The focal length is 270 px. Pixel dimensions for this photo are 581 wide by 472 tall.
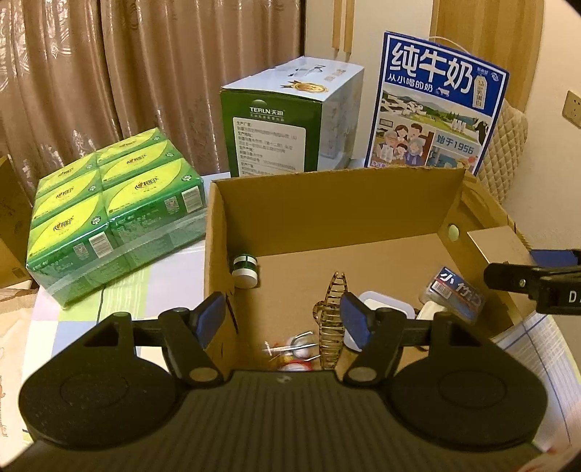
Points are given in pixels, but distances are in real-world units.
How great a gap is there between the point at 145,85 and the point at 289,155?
104.5cm

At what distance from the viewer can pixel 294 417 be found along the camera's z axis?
47 millimetres

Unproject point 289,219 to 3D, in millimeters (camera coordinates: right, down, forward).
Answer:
(7, -14, 315)

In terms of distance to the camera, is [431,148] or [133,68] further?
[133,68]

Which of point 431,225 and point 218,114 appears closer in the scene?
point 431,225

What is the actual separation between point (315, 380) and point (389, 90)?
1.546 ft

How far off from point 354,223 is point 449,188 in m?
0.15

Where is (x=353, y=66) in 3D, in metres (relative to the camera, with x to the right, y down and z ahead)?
(0.125, -0.293, 0.407)

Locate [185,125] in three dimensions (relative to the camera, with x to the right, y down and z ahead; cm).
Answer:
(-47.3, -50.9, 117.6)

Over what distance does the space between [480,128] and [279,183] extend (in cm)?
37.8

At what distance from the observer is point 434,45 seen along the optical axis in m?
0.30

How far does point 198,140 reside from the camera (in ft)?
4.05

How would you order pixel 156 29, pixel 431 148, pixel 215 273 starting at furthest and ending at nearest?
pixel 156 29 → pixel 431 148 → pixel 215 273

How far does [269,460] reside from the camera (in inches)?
1.39

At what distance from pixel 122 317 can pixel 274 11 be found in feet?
4.30

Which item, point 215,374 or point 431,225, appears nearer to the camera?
point 215,374

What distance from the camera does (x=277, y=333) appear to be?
11.21 inches

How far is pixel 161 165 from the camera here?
1.149 feet

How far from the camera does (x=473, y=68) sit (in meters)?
0.29

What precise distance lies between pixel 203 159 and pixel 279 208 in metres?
1.14

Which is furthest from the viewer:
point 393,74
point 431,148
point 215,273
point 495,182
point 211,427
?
point 495,182

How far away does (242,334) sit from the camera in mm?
283

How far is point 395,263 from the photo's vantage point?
0.35 meters
